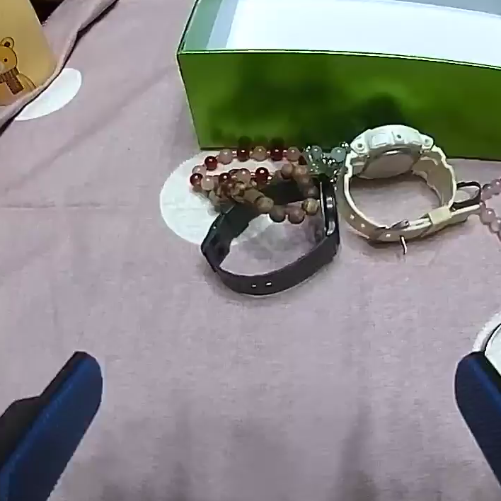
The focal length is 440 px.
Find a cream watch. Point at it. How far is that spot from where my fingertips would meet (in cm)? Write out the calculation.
Where the fingertips would meet: at (275, 343), depth: about 13.1 cm
Cream watch: at (388, 151), depth: about 21.7 cm
Forward = object depth - fingertip depth = 21.7 - 13.1 = 8.6 cm
Right of the fingertips: about 5.8 cm
Down from the fingertips: about -7.6 cm
Distance = sqrt(forward^2 + right^2 + down^2) = sqrt(8.6^2 + 5.8^2 + (-7.6)^2) = 12.9 cm
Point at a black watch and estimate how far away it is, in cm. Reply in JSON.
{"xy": [231, 224], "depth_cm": 22.3}
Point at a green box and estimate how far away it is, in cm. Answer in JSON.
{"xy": [321, 35], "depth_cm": 32.6}
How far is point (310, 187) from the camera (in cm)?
20.9
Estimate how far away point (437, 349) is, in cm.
19.4
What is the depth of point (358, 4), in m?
0.35
